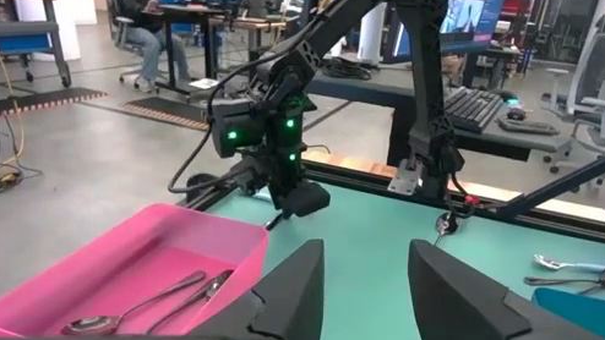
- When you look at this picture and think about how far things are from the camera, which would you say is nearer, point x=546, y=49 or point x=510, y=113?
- Point x=510, y=113 is nearer the lens.
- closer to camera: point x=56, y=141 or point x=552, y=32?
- Point x=56, y=141 is the nearer one.
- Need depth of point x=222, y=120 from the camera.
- It's about 0.55 meters away.
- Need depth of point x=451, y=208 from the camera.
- 0.73 meters.
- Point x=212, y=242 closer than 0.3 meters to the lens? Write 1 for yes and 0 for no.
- 0
